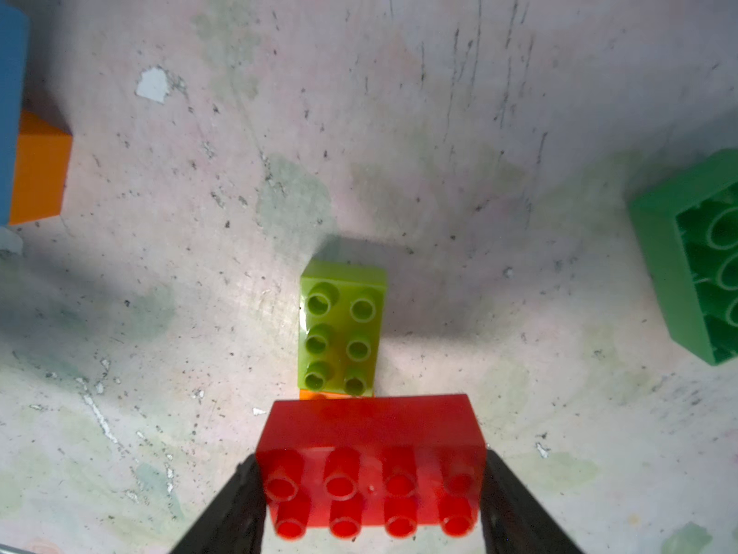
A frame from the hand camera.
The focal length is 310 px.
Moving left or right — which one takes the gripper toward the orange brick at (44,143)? Left
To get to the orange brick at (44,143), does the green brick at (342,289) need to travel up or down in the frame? Up
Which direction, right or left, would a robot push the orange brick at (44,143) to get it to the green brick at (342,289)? Right
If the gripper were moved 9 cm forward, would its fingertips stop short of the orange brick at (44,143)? Nope
